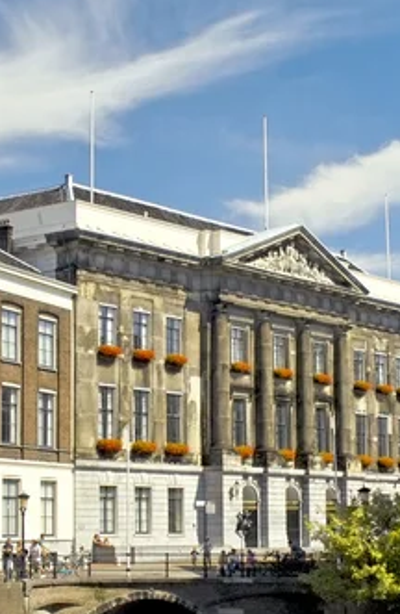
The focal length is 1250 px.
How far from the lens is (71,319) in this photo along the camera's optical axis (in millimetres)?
66757

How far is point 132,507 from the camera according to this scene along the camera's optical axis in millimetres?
68277

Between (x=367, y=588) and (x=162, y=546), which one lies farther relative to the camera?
(x=162, y=546)

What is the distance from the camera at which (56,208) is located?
68245 millimetres

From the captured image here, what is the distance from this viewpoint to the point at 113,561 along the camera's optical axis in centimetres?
6056

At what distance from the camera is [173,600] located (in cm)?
5578

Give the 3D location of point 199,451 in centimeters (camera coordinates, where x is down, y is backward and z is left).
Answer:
(848, -7335, 5)

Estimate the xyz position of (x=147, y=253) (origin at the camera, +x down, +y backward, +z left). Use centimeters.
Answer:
(-302, -7084, 297)

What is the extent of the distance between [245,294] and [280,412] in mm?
7905

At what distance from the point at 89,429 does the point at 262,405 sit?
13236 mm

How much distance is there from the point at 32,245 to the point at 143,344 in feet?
27.3

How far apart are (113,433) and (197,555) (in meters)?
8.07

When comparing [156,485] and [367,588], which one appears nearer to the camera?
[367,588]

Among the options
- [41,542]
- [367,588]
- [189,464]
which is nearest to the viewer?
[367,588]

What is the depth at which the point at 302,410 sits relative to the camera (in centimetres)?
7839

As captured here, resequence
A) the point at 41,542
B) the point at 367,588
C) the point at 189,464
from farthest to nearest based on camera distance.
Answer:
the point at 189,464
the point at 41,542
the point at 367,588

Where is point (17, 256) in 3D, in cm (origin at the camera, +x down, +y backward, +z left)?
(-276, -6932, 1007)

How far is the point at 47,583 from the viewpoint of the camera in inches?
2087

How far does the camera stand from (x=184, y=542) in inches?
2815

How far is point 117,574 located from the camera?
55.9 metres

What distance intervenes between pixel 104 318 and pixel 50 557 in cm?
1582

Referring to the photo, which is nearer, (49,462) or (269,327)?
(49,462)

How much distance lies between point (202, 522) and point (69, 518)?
34.1 feet
